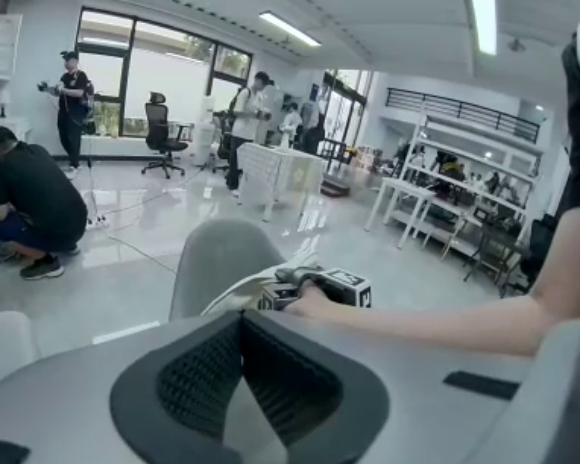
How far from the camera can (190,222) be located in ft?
6.45

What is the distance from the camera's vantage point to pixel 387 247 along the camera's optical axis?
276.4cm

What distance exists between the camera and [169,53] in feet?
9.27

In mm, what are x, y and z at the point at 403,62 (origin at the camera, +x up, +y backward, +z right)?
(2810, -3296, 2102)

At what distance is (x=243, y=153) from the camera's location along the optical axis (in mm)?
2348

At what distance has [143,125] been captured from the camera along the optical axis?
310.2 centimetres

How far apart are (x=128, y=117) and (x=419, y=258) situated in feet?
15.51

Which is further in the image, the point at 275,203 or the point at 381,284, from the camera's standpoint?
the point at 275,203

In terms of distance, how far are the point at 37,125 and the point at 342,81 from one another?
21.086 ft

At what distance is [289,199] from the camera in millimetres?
3330

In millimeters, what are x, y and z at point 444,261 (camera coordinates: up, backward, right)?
(-411, -2862, 2010)

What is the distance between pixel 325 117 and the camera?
5413mm

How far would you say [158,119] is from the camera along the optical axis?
2.62m

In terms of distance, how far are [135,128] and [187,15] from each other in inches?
83.11

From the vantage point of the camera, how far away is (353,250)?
2.42 metres

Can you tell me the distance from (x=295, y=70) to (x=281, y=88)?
0.64 meters

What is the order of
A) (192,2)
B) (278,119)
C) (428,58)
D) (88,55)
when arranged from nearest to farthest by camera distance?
(88,55), (192,2), (428,58), (278,119)

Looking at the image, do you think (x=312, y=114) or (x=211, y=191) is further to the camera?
(x=312, y=114)

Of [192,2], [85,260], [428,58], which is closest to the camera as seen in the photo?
[85,260]

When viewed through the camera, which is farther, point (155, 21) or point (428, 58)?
point (428, 58)

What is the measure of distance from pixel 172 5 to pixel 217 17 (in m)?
0.85

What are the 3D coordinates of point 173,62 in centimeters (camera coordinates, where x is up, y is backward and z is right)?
(292.5, -295.9, -188.4)

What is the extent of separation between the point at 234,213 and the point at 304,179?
854 mm
